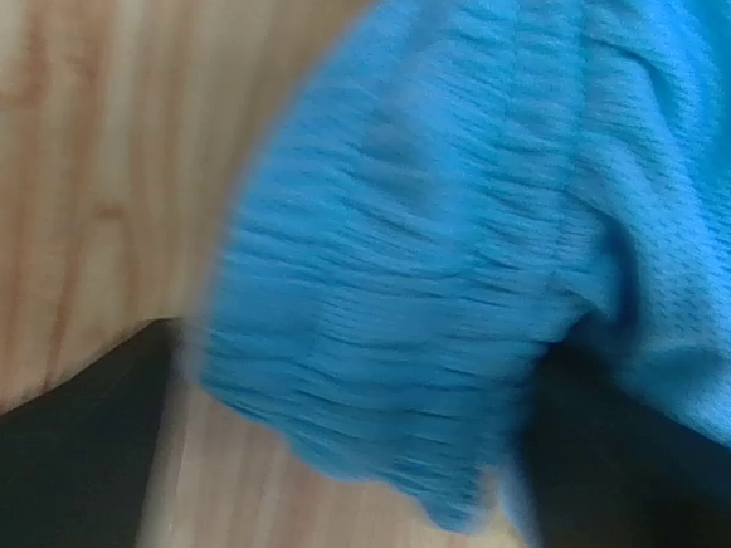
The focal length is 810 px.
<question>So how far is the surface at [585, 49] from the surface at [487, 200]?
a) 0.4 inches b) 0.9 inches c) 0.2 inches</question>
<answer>b</answer>
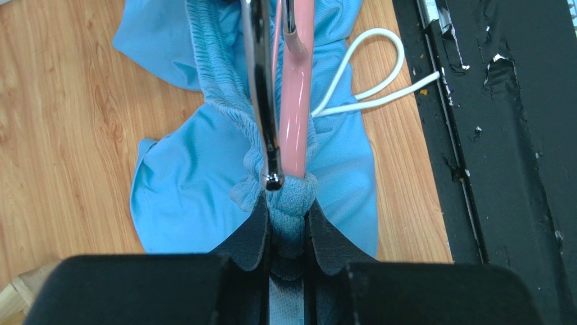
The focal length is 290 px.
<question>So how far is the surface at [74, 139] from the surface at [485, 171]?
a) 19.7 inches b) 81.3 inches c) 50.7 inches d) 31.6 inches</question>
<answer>a</answer>
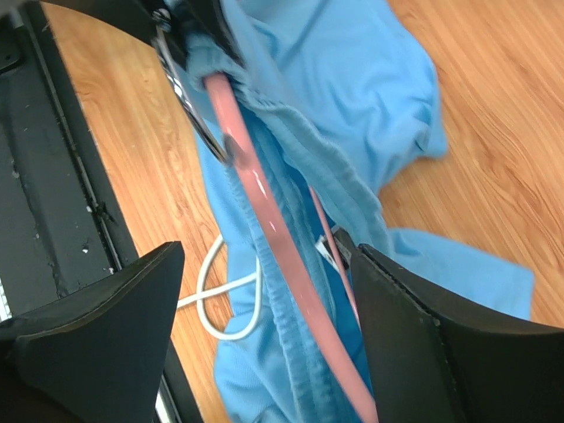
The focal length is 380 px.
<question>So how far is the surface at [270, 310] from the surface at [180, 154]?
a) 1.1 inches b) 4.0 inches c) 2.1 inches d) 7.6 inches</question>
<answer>d</answer>
